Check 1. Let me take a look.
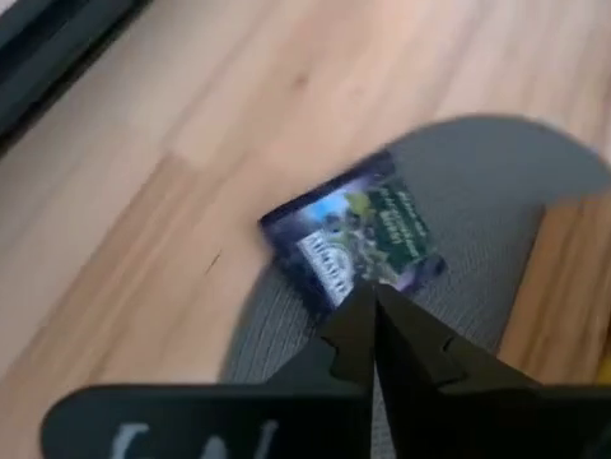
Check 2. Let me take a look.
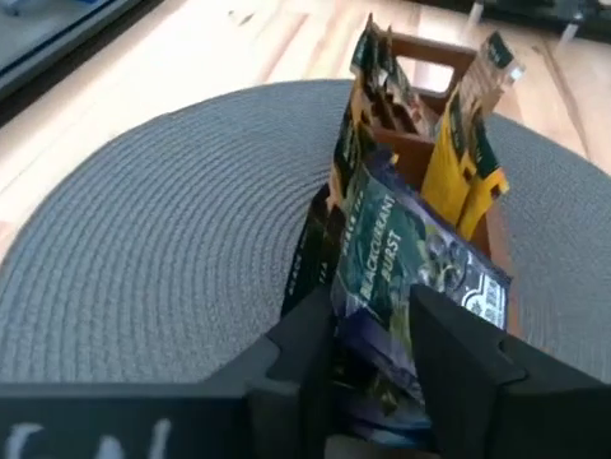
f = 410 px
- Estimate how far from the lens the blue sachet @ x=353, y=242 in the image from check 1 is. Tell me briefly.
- 18.1 cm.
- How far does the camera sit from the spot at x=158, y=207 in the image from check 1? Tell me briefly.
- 15.7 cm from the camera.
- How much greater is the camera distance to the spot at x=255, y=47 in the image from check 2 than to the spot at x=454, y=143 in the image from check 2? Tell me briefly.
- Close to 19.4 cm.
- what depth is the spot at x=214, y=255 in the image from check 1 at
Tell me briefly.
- 16.3 cm from the camera.
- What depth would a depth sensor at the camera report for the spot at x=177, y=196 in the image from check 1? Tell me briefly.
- The depth is 16.1 cm.
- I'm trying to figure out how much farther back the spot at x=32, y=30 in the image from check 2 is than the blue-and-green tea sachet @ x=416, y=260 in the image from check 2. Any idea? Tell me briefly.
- About 194.3 cm further away.
